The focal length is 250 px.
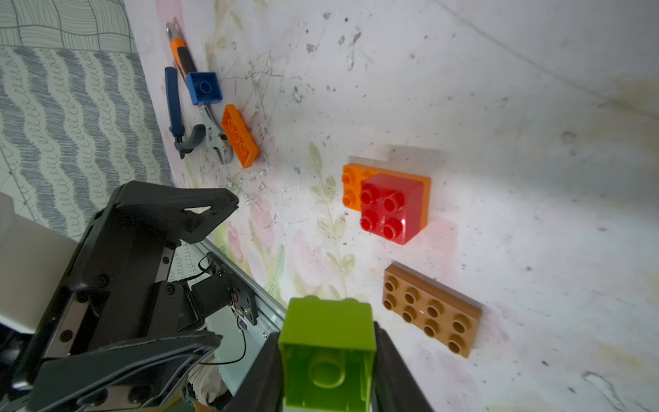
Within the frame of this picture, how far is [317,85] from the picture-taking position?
0.197 m

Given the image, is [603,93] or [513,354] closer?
[603,93]

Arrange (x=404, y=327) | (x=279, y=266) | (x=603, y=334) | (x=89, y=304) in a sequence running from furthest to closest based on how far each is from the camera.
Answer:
1. (x=279, y=266)
2. (x=404, y=327)
3. (x=89, y=304)
4. (x=603, y=334)

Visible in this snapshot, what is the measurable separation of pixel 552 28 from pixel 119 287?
262mm

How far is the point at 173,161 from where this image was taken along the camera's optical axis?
0.569m

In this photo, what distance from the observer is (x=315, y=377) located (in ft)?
0.284

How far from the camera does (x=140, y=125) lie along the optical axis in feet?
1.918

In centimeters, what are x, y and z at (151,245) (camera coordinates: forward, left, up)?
(18.9, 13.7, -2.8)

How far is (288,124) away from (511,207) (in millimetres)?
184

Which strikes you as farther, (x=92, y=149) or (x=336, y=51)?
(x=92, y=149)

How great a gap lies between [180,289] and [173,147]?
0.452 m

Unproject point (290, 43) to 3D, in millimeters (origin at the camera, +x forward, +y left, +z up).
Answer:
(203, 32, 124)

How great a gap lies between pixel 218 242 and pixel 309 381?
1.527 feet

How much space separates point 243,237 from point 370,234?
0.261 m

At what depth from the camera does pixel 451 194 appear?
14.9cm

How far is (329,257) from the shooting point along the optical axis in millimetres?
252

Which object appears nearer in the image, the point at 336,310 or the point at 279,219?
the point at 336,310

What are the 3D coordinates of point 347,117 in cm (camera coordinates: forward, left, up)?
(18.5, -1.3, 6.1)

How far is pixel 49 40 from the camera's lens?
45.5cm

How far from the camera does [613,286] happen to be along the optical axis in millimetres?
112

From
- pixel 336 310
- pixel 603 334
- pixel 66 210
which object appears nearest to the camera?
pixel 336 310

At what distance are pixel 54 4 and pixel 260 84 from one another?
548 millimetres

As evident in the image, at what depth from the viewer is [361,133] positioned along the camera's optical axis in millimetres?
181
